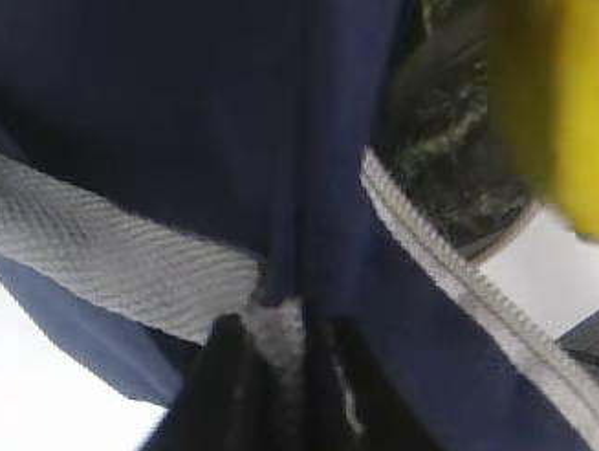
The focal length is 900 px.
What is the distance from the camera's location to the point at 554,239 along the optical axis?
0.374m

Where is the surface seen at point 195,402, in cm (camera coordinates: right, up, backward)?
(-1.1, -1.8, -9.5)

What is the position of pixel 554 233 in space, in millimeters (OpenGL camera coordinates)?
(103, -3, -374)

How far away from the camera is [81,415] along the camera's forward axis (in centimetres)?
30.2

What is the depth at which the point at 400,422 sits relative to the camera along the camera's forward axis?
93 mm

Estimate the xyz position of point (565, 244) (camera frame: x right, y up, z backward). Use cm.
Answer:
(10.8, -0.7, -37.7)

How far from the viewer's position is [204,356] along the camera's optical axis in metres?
0.107

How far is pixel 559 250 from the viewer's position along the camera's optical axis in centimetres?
37.7

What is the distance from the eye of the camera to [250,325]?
0.111 m

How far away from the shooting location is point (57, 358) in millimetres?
294

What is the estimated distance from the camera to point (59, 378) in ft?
0.971

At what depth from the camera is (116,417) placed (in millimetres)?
307
